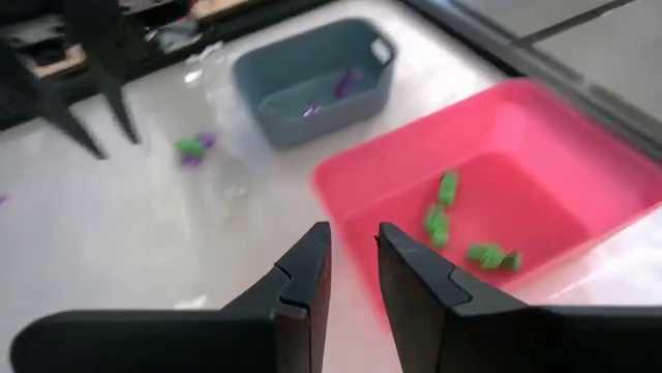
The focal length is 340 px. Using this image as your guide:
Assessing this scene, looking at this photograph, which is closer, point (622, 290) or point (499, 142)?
point (622, 290)

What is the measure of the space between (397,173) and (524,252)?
109 millimetres

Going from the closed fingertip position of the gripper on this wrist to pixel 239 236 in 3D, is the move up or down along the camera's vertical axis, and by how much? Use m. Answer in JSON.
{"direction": "down", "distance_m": 0.026}

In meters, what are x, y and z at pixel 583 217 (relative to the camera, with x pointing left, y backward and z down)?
(-0.186, -0.243, 0.024)

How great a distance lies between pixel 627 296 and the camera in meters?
0.216

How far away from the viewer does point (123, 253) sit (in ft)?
0.982

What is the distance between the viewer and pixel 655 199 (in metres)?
0.185

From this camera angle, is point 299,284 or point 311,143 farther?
point 311,143

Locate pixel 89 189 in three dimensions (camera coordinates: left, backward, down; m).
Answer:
(0.256, -0.357, 0.005)

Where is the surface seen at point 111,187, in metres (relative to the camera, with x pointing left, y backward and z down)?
(0.231, -0.354, 0.002)

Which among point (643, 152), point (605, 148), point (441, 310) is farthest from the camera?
point (643, 152)

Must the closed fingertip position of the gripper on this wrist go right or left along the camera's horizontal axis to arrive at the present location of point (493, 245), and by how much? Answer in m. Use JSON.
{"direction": "right", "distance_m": 0.107}

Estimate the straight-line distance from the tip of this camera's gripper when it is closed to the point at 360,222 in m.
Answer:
0.171

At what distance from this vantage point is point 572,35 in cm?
152.6

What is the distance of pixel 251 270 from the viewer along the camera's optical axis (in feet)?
0.885

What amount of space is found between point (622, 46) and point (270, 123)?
5.928ft

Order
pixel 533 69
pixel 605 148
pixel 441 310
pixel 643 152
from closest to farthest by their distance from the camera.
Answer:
pixel 441 310 → pixel 605 148 → pixel 643 152 → pixel 533 69

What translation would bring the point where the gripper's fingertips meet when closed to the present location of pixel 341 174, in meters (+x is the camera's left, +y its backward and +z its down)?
(0.001, -0.142, -0.026)

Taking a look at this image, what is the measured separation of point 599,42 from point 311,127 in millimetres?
1757

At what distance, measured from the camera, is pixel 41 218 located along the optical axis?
0.342 metres

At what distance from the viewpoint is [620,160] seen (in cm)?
20.8

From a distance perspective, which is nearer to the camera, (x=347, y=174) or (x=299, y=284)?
(x=299, y=284)

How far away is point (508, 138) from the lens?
0.286m

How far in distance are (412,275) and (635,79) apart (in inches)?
68.56

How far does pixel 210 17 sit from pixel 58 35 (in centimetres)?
35.1

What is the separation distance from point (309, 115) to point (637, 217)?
0.787 ft

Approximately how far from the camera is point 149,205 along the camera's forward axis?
1.078 ft
